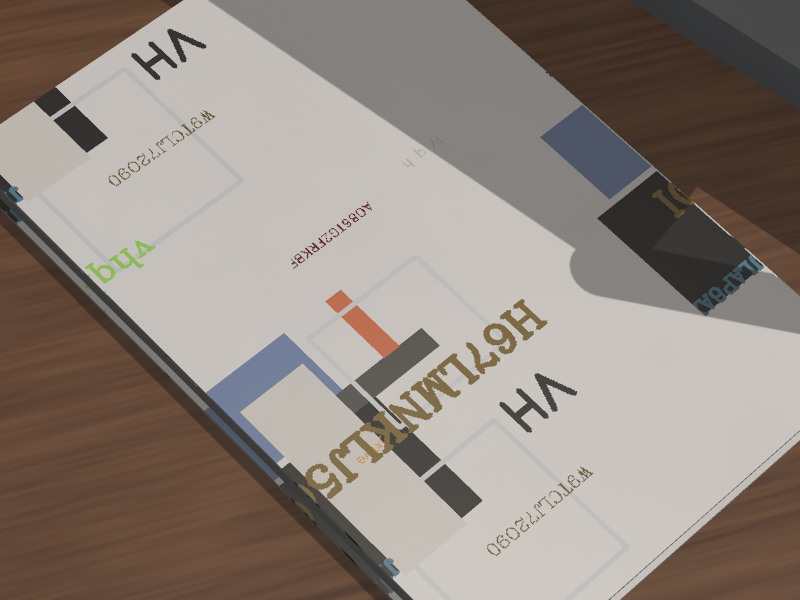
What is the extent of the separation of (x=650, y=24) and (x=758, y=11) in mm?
27

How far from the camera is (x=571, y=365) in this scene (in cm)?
58.3

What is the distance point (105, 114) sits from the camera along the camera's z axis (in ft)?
1.98

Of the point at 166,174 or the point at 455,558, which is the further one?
the point at 166,174

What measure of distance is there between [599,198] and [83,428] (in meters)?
0.13

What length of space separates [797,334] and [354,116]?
11.3cm

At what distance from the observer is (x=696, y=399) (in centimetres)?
58.2

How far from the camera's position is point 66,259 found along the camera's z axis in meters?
0.59

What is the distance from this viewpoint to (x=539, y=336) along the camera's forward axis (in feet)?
1.92

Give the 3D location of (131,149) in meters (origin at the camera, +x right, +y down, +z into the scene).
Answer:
(-0.061, -0.034, 0.600)

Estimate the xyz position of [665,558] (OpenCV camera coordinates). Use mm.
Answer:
(57, 56, 570)

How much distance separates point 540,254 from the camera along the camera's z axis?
59.7cm

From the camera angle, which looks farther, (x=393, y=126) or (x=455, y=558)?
(x=393, y=126)

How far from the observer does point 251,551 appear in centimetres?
56.2

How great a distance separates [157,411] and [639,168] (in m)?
0.13

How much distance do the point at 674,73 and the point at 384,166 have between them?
8.2cm

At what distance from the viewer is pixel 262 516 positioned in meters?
0.57

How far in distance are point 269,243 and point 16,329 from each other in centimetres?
5.9

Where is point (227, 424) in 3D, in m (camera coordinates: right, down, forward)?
(-0.038, 0.027, 0.575)

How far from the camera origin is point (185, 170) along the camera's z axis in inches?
23.57
